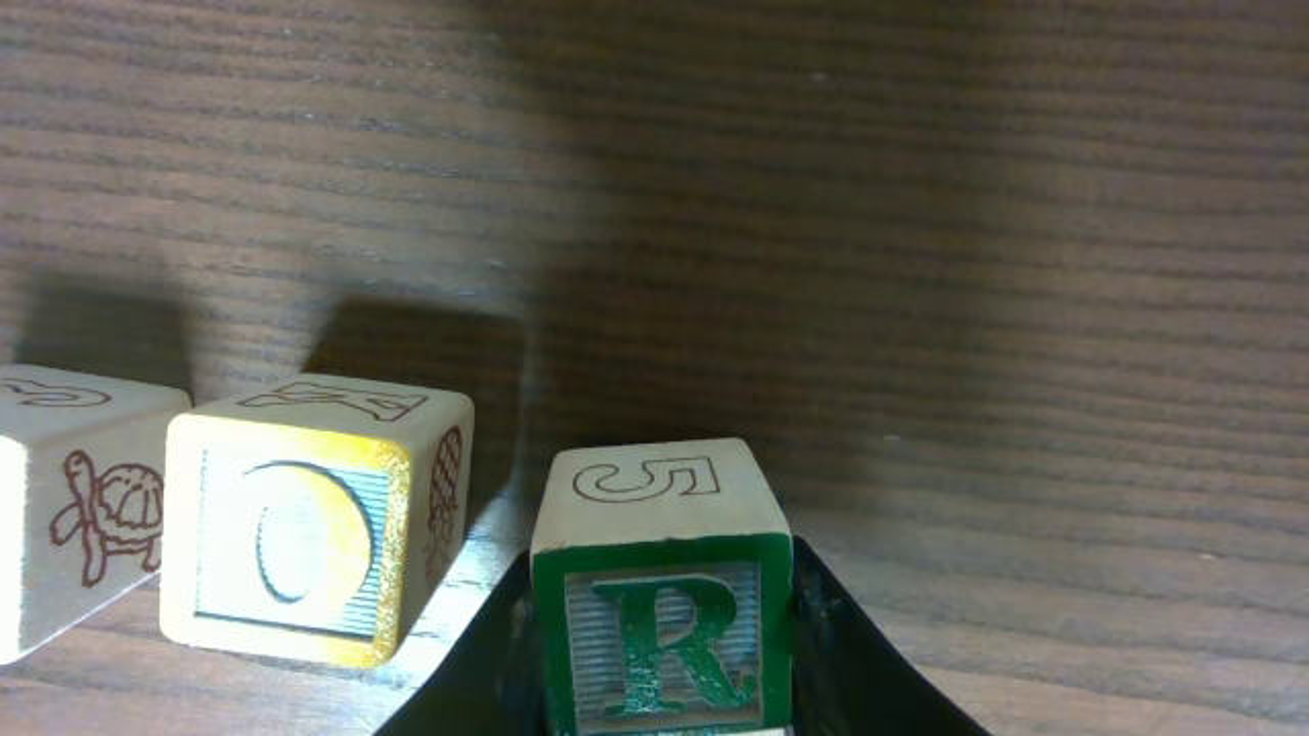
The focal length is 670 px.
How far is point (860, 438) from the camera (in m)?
0.109
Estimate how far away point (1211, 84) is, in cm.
10.2
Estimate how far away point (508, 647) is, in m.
0.068
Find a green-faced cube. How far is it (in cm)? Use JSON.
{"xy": [661, 540], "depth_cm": 7.7}
